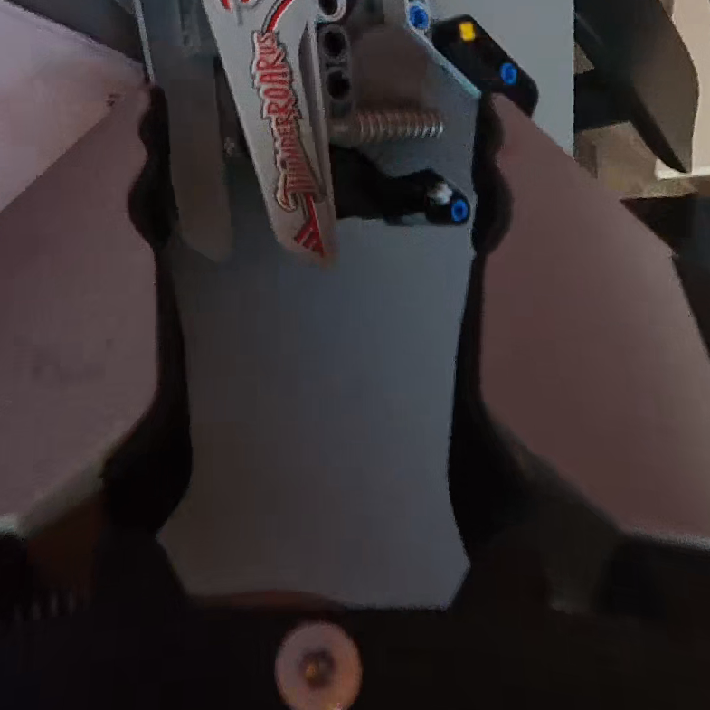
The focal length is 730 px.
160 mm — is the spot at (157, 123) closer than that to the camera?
Yes
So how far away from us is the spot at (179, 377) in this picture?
80 mm
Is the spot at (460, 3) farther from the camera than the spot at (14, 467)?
Yes
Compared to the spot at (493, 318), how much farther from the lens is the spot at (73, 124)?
58 mm
